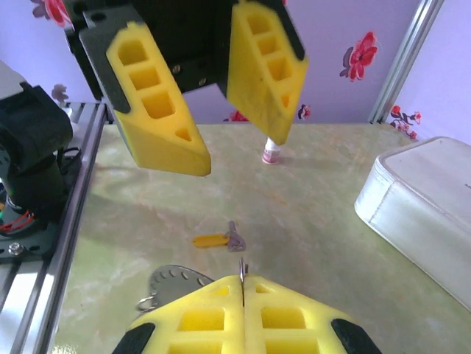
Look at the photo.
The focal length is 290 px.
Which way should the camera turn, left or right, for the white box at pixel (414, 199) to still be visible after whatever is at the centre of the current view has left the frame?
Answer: Right
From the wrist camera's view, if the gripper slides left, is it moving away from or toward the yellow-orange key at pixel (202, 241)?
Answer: Toward
